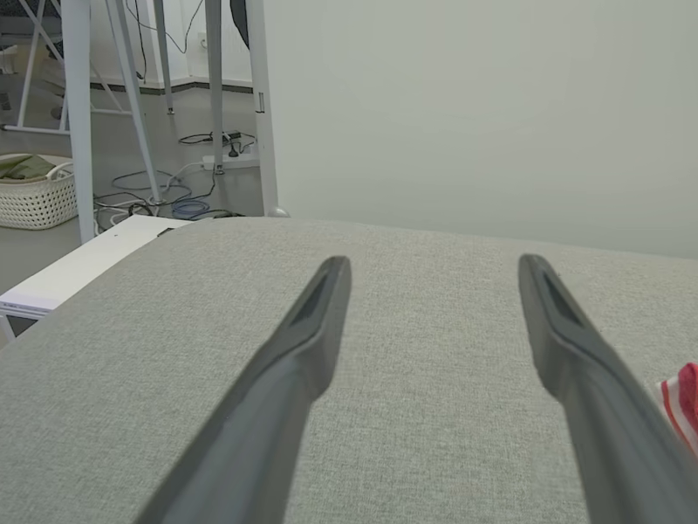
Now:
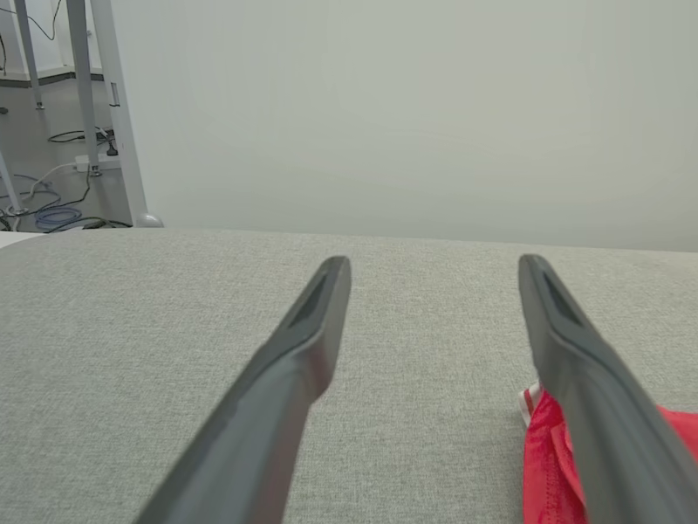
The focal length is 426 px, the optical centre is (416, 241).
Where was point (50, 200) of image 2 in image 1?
[183, 193]
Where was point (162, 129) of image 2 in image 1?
[298, 134]
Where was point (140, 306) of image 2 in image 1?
[304, 280]
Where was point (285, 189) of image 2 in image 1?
[399, 191]
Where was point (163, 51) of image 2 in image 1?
[305, 65]
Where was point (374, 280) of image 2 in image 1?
[498, 274]
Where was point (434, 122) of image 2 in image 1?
[545, 132]
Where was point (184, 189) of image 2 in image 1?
[311, 187]
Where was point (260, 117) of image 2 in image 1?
[383, 124]
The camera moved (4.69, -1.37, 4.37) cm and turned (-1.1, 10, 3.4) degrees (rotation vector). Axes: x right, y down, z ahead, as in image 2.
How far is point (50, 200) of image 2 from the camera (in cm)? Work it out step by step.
In image 1: (183, 193)
Lens distortion: too large to triangulate
Estimated depth ≈ 125.0 cm
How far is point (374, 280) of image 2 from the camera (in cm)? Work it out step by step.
In image 1: (498, 274)
Lens distortion: small
With the camera's turn undone = (498, 274) rotated by (1.1, -10, -3.4) degrees = (424, 263)
Shift in x = 424 - 374 = 50 px
Pixels from centre = 424 - 416 = 8 px
Depth = (focal length × move right - pixels from centre × move ahead) / shift = (426 × 4.69 - 8 × 4.37) / 50 = (1997.94 - 34.96) / 50 = 1962.98 / 50 = 39.3 cm
